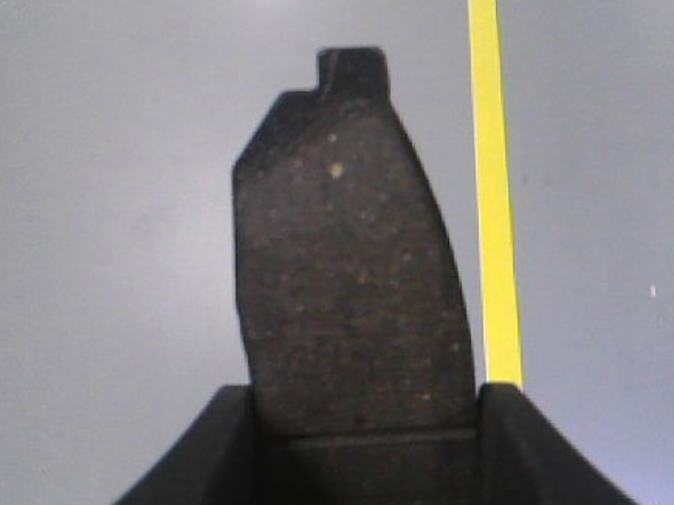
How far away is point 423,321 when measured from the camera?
11.1 centimetres

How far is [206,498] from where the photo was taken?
8.3 cm

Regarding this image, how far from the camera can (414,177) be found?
11.2 cm

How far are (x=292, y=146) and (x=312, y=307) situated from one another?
0.02m

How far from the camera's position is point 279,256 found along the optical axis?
0.11m

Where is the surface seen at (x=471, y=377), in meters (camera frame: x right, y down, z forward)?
(0.020, 0.018, 0.111)

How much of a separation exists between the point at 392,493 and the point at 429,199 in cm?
4.3

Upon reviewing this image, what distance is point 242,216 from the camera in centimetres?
11.2

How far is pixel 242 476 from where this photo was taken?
10.1 centimetres

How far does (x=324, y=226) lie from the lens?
0.367 feet

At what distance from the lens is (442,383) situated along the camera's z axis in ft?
0.36

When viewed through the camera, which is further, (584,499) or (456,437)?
(456,437)

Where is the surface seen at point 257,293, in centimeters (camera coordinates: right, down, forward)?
(-1.2, 0.6, 11.3)

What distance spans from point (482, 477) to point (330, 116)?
56 mm

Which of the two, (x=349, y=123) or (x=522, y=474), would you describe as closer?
(x=522, y=474)

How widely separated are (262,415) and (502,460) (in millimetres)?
34

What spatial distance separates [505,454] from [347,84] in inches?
2.26

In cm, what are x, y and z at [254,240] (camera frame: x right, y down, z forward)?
(-1.2, -0.2, 11.3)

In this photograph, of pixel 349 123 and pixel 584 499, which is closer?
pixel 584 499

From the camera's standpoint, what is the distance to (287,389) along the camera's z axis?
0.362 feet
